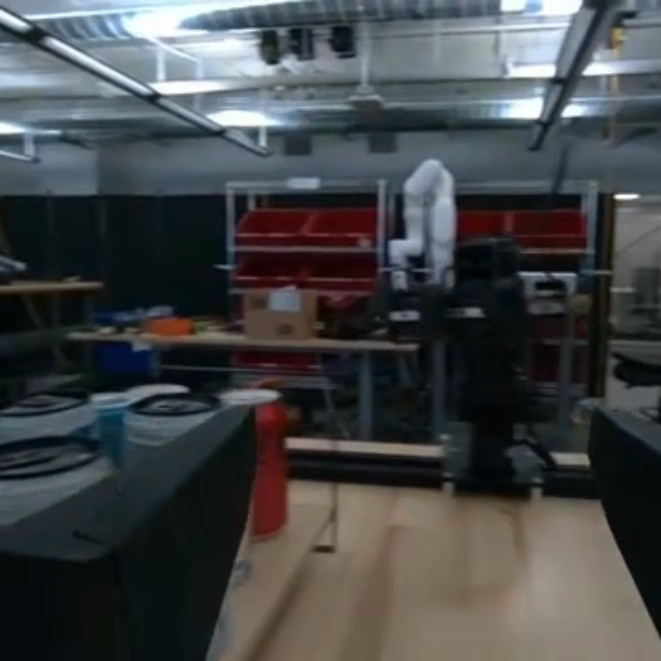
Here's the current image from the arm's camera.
Along where the gripper points, the separation between its tips and the red can located at <272, 502> is 337 mm.
To be in line with the red can located at <272, 502>, the fingertips should slide 108 mm to the left.
Viewed through the wrist-mounted camera, the red can located at <272, 502> is displaced vertically from the gripper's boresight by 254 mm down.
